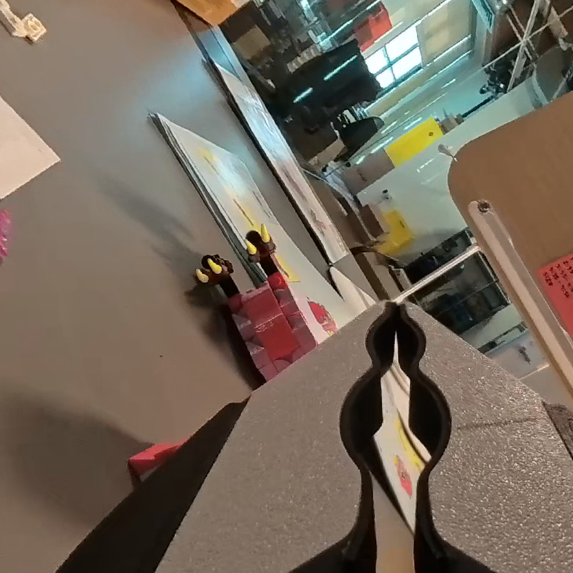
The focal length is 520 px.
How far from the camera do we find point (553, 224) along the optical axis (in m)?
0.504

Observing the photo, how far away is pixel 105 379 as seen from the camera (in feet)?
0.603

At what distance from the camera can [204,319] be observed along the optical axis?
26.2cm

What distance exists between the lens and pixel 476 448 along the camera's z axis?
79mm

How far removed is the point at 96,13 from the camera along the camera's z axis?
1.277 feet

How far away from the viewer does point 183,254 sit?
286 mm

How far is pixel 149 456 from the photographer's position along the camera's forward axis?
168mm

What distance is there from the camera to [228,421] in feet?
0.309

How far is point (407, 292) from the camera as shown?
0.577m
